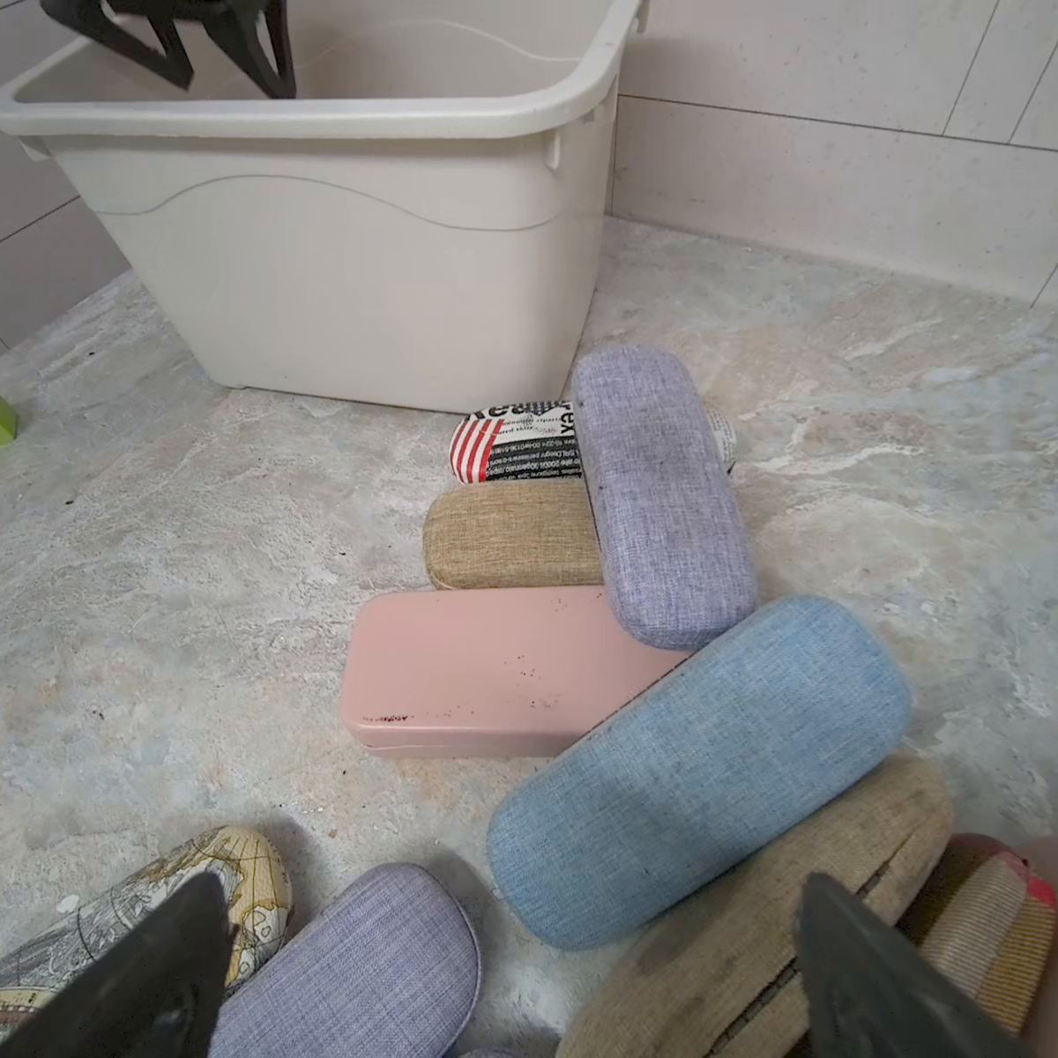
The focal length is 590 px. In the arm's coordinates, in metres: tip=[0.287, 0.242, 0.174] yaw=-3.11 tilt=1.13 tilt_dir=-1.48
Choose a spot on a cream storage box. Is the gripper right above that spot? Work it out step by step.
Cream storage box: at (324, 257)
Going straight down, the gripper lands at: (555, 996)
Gap right in the image ≈ -0.103 m
Gap up in the image ≈ 0.294 m
Image right, in the arm's axes = (cos(yaw), sin(yaw)) = (cos(-3.11), sin(-3.11)) = (-1.000, -0.032)
Image up, in the arm's axes = (-sin(yaw), cos(yaw)) = (0.032, -1.000)
Move = gap right × image right + gap up × image up = -0.103 × (-1.000, -0.032) + 0.294 × (0.032, -1.000) = (0.112, -0.291) m
Goal = tip + move = (0.287, 0.242) + (0.112, -0.291) = (0.399, -0.049) m
Distance to move = √(0.112² + (-0.291)²) = 0.312 m
Lined up (within 0.02 m)? 0.312 ≥ 0.02, so no
